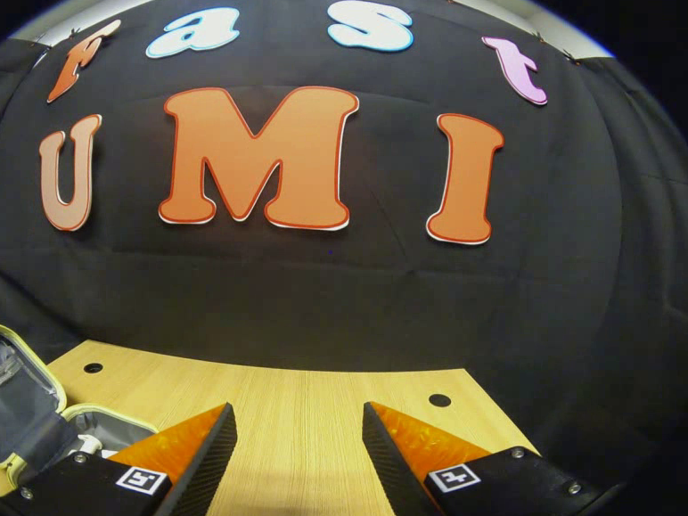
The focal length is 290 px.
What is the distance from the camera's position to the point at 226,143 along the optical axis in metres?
0.407

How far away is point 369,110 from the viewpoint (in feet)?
1.388

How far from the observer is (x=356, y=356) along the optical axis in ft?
1.895

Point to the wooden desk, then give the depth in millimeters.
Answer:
[300, 454], 335 millimeters

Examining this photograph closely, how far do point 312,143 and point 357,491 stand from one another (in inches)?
23.60

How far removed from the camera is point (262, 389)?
493mm

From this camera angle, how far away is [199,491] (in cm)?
6.0

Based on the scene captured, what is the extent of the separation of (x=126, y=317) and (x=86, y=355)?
17.5cm

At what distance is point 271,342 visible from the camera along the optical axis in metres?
0.544

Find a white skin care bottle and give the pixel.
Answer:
(86, 443)

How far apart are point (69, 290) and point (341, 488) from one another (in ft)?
2.431

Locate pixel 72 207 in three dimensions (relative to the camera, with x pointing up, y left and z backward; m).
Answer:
(0.147, 0.554, -0.386)

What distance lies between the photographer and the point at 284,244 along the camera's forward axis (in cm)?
47.5

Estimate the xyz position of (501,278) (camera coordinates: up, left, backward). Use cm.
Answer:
(-3.9, -34.0, -54.6)

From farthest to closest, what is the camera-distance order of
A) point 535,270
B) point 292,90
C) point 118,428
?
point 535,270, point 292,90, point 118,428

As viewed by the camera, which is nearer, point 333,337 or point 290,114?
point 290,114

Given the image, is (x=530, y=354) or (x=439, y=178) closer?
(x=439, y=178)

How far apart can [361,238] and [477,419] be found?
47.0cm

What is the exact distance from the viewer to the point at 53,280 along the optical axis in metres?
0.419
